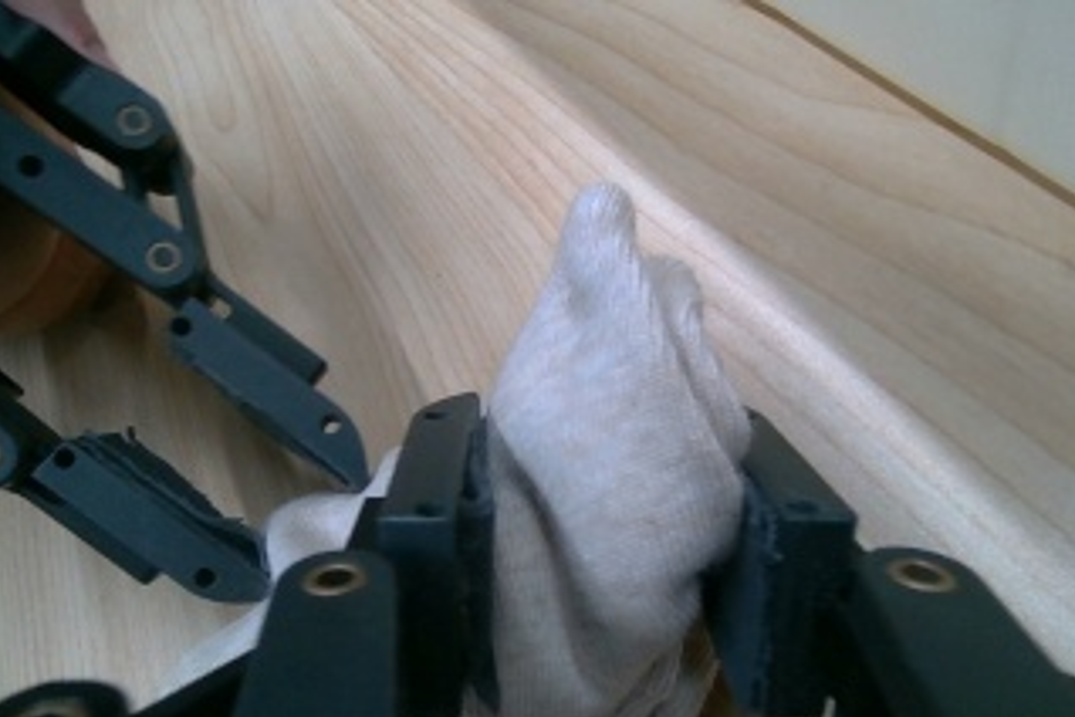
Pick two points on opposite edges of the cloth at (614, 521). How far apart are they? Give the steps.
Actual size ≈ 2.5 cm
Edge pixels: (495, 492), (725, 548)
Size in the image = sqrt((725 - 495)^2 + (548 - 492)^2) = 237 px
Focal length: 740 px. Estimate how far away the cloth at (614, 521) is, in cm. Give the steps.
Distance = focal length * actual size / size in the image = 740 * 2.5 / 237 = 7.8 cm
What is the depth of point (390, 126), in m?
0.19
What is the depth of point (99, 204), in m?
0.11
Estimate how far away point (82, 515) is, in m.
0.11
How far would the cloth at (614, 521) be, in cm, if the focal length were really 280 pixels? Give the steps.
Distance = focal length * actual size / size in the image = 280 * 2.5 / 237 = 3.0 cm
